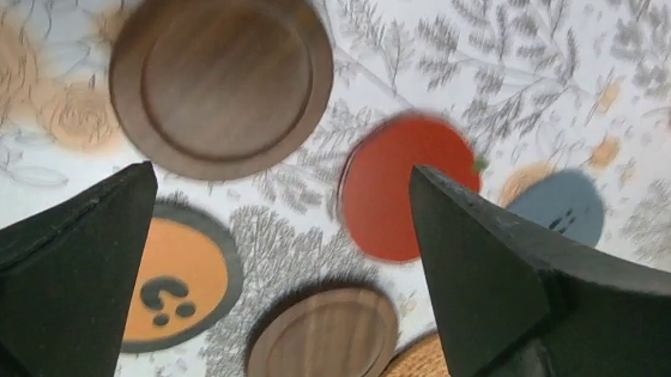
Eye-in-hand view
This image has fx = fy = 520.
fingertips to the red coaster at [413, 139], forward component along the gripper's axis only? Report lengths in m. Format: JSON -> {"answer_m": 0.069}
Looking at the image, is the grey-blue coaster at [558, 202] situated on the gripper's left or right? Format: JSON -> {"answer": "right"}
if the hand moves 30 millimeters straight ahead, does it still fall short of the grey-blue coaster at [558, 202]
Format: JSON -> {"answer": true}
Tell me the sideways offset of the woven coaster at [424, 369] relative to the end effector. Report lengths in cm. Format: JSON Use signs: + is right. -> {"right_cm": 8.7}
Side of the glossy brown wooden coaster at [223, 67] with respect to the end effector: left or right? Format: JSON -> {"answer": "left"}
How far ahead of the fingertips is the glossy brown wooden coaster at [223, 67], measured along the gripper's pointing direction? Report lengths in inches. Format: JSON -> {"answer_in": 2.5}
